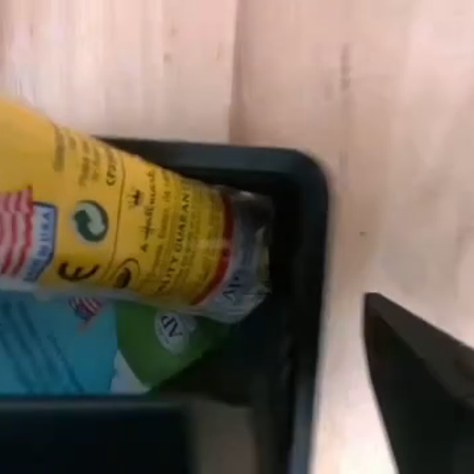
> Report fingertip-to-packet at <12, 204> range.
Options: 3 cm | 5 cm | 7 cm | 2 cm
7 cm
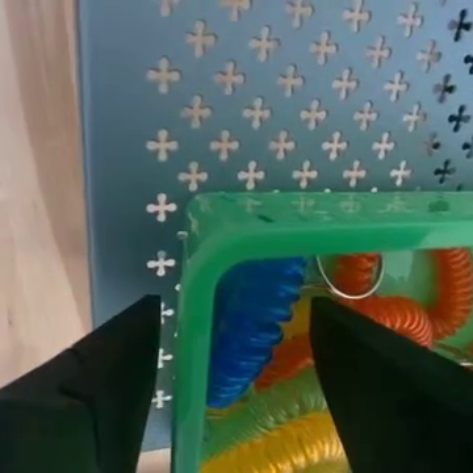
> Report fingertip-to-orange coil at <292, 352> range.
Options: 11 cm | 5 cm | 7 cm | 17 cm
5 cm
